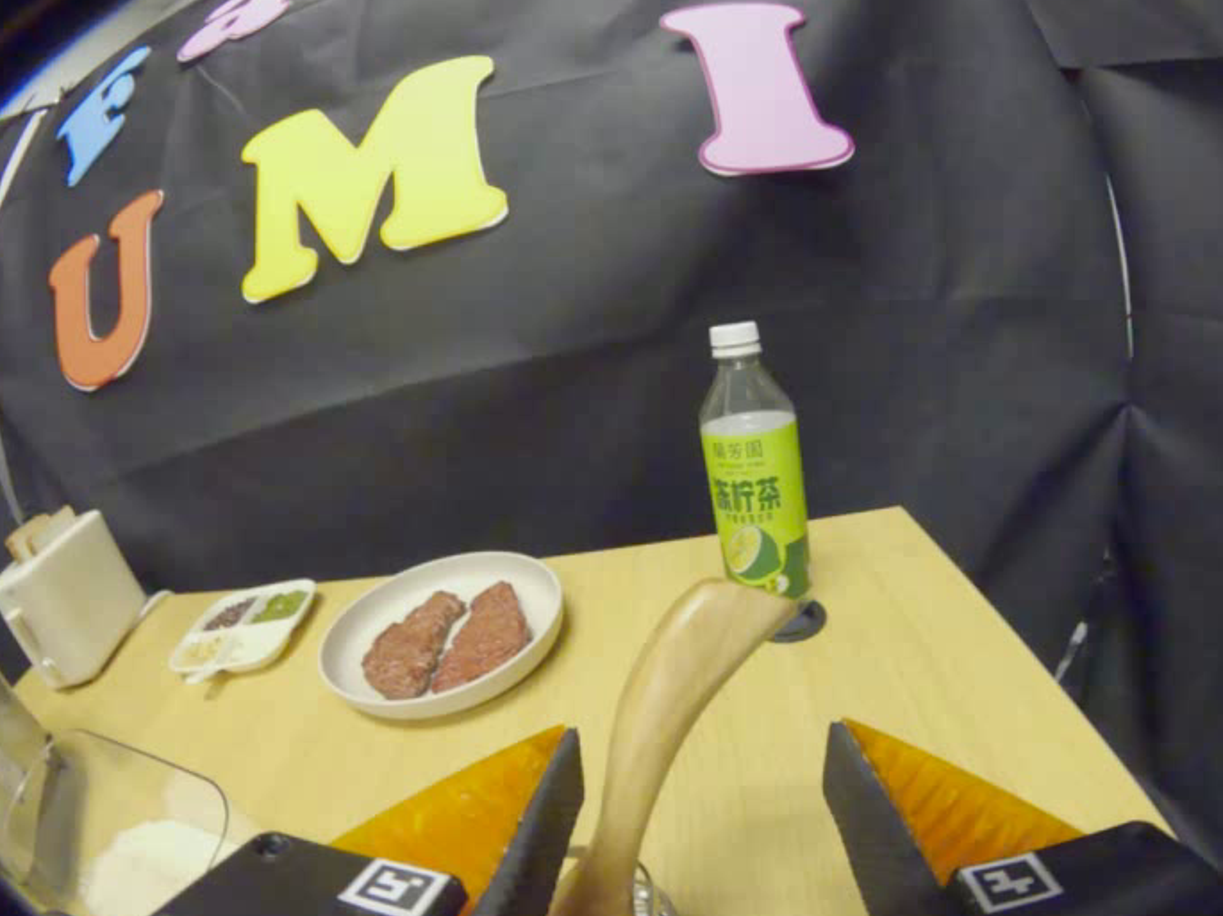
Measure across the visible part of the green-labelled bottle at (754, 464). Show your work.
Physical size: about 5.8 cm
Endpoints: (706, 471), (800, 459)
Apparent size = sqrt((800 - 706)^2 + (471 - 459)^2) = 95 px
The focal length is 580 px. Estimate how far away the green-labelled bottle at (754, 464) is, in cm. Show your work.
Distance from the camera = focal length * physical size / apparent size = 580 * 5.8 / 95 = 35.4 cm
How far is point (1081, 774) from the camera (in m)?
0.207
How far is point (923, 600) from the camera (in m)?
0.375
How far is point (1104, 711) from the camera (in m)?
0.689
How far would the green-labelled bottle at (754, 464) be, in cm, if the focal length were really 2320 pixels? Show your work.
Distance from the camera = focal length * physical size / apparent size = 2320 * 5.8 / 95 = 141.6 cm
